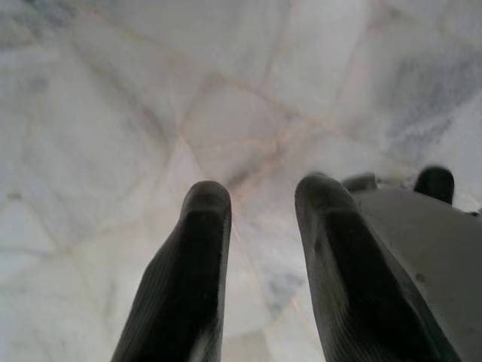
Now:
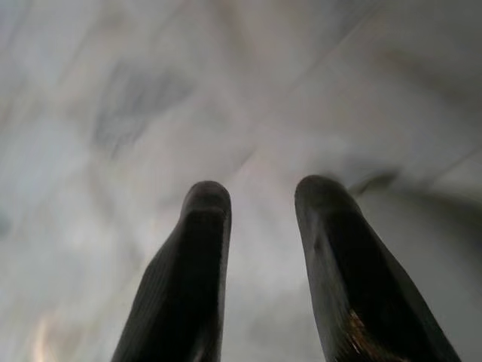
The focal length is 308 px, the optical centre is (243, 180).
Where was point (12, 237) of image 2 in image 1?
out of view
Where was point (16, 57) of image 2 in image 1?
out of view
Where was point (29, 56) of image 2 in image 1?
out of view
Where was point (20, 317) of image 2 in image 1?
out of view
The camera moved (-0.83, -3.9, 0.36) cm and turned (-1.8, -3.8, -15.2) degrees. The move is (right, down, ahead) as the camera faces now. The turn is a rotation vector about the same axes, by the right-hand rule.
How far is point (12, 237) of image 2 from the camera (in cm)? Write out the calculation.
In image 1: out of view, so can't triangulate
Estimated depth ≈ 77.0 cm
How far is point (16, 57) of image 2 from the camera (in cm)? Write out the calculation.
In image 1: out of view, so can't triangulate
Estimated depth ≈ 79.2 cm
